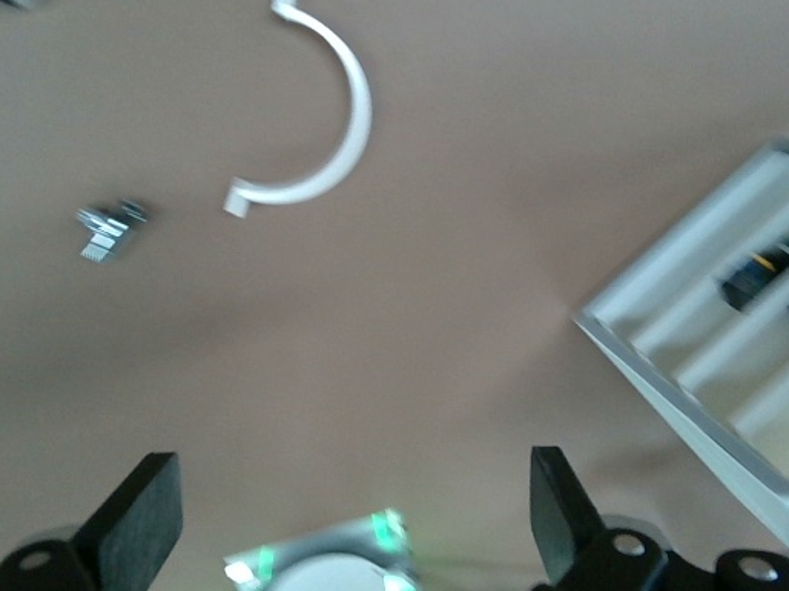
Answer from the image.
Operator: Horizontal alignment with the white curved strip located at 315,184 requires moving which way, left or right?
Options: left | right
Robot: left
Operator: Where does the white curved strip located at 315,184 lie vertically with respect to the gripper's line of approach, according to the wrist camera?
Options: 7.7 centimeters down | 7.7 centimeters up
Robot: 7.7 centimeters up
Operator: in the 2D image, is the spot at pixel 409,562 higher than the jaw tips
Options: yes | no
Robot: no
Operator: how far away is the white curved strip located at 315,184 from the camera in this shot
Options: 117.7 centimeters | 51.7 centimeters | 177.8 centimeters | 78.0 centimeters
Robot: 51.7 centimeters
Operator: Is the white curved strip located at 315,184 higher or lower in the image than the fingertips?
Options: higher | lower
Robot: higher
